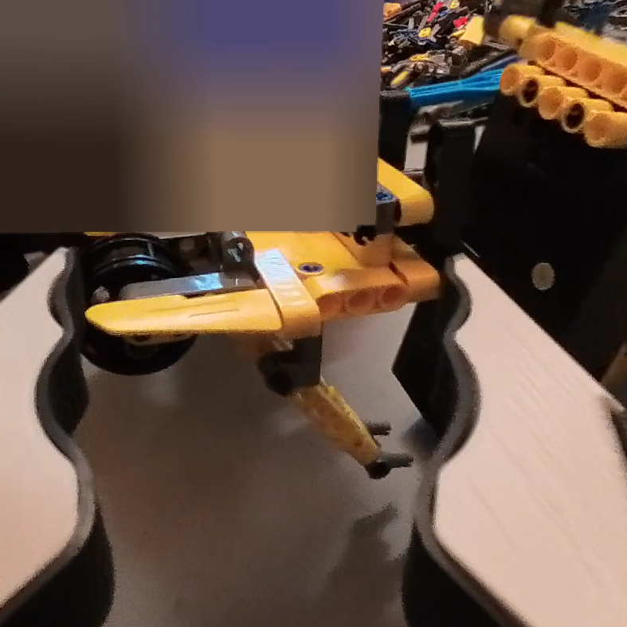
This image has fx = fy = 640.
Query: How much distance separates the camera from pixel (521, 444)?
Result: Around 9 centimeters.
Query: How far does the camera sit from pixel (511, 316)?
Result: Around 11 centimeters.
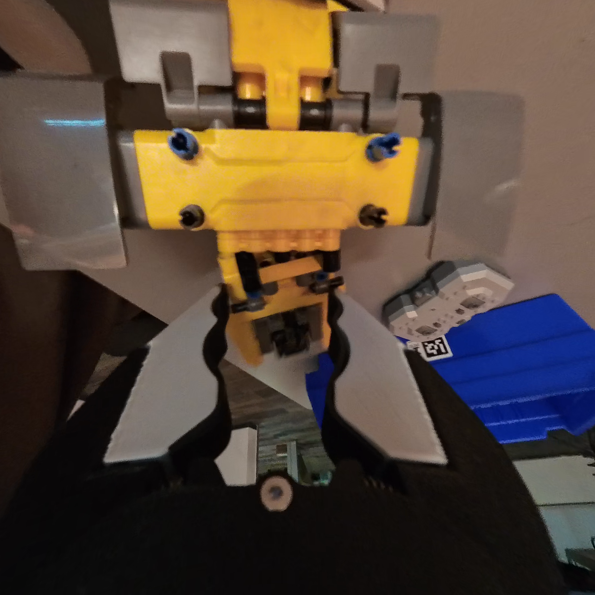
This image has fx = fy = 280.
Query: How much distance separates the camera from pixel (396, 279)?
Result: Around 28 centimeters.
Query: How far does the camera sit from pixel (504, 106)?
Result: Around 8 centimeters.
